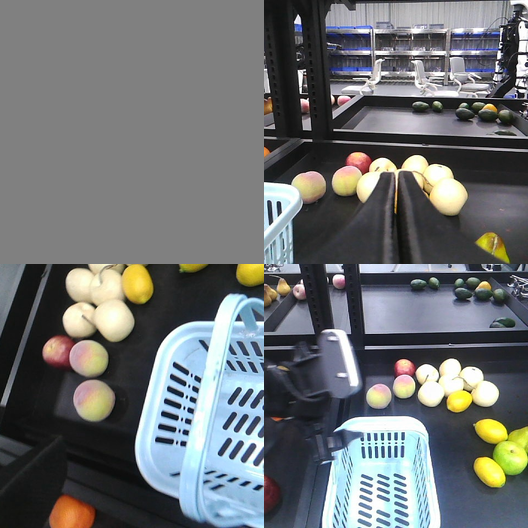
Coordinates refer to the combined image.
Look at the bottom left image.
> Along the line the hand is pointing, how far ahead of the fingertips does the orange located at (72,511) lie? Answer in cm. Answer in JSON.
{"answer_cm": 25.0}
